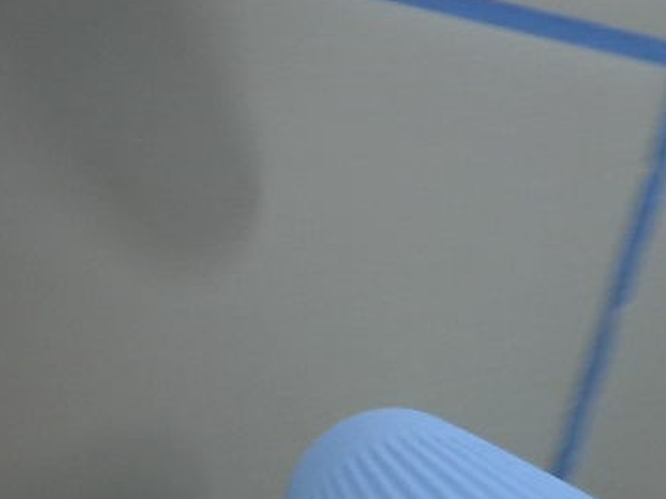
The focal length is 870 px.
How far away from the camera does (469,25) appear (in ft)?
1.107

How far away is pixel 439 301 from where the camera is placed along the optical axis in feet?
1.163

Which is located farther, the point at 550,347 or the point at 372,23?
the point at 550,347

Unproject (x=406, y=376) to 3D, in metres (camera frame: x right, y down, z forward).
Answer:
(0.029, 0.051, 0.357)

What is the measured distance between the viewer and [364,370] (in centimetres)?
35.4

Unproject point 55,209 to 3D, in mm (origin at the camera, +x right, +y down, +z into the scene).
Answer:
(-104, -15, 320)

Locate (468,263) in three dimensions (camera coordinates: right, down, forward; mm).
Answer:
(53, 6, 354)

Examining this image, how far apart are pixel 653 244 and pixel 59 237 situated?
0.237m

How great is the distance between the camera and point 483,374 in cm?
36.3

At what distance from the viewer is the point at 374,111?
0.336m

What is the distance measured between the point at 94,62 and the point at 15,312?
9.9 centimetres

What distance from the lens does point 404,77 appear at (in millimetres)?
336

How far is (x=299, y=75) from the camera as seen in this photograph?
1.077 feet

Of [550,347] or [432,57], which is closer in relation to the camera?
[432,57]

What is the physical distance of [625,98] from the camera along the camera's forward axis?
1.162 ft

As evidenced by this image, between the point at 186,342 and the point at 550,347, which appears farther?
the point at 550,347

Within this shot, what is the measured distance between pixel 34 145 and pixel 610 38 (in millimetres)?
224

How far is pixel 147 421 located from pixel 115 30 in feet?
0.495

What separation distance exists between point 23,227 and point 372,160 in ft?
0.444

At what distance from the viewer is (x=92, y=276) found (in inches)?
12.87
